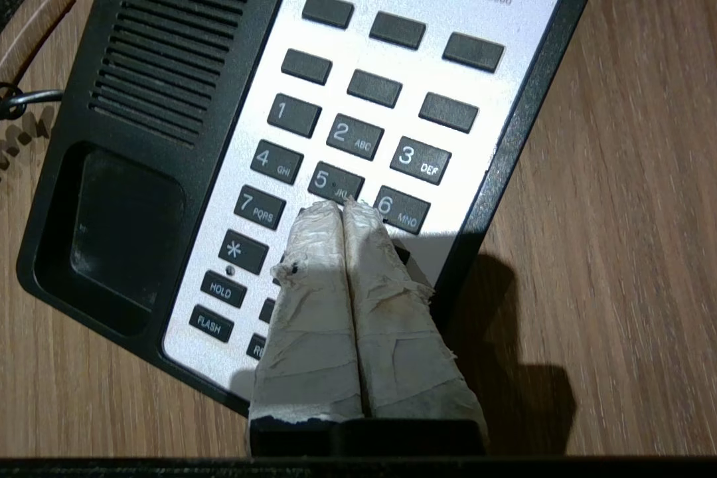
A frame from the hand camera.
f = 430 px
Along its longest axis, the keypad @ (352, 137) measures 1.4 cm.
